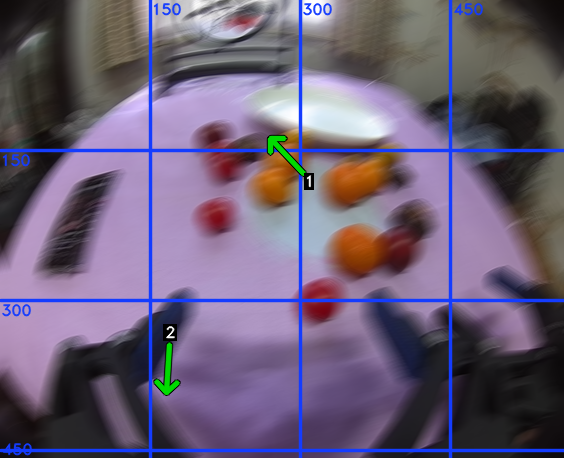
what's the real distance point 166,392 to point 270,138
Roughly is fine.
32 centimeters
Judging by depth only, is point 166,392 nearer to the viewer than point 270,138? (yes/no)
Yes
